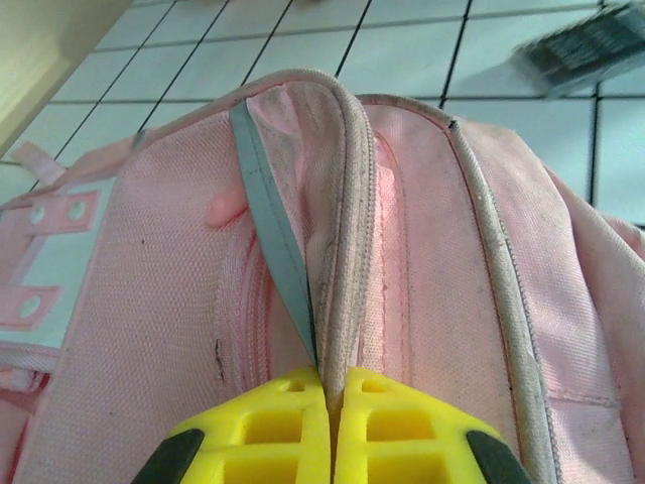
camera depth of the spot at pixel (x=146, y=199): 17 cm
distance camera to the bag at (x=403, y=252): 12 cm
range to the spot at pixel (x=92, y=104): 47 cm
